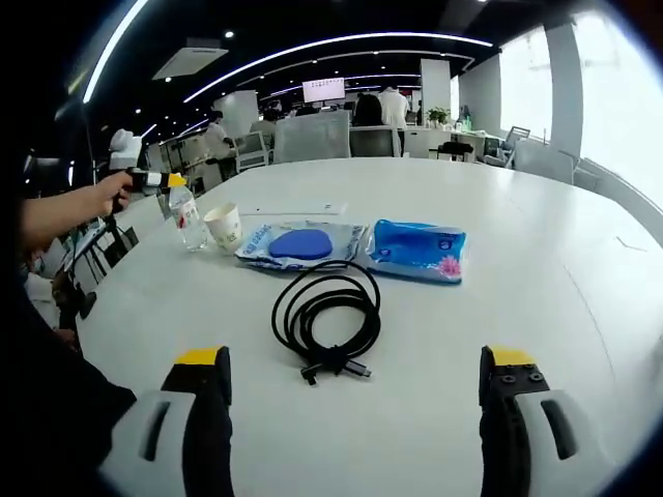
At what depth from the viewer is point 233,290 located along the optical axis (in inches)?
12.12

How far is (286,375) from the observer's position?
19.5 centimetres

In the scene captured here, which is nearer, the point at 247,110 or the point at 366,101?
the point at 366,101

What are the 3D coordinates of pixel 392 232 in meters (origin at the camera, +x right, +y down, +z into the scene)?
(0.064, -0.031, 0.317)

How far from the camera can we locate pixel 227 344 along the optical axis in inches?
8.91

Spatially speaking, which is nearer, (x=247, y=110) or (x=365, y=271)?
(x=365, y=271)

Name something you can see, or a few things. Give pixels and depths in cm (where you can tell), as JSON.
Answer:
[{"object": "coiled black cable", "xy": [326, 316]}, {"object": "paper cup", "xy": [223, 225], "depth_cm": 35.2}, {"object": "blue wipes pack", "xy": [418, 245], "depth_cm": 30.7}, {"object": "bottle", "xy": [188, 220], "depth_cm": 37.4}]

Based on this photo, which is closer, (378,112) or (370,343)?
(370,343)

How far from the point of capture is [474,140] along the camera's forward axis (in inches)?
91.85

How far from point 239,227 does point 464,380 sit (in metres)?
0.44

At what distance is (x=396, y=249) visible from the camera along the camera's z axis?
313 mm

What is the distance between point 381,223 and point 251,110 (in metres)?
6.17

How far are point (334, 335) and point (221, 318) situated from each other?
0.17 meters

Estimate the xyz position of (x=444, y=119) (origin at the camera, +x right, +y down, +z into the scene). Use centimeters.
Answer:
(149.6, -208.5, 268.7)

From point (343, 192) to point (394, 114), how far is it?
1.80 m

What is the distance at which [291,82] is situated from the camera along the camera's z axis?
13.905ft

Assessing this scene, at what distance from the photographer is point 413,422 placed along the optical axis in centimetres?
14.4

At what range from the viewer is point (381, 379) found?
0.19 meters
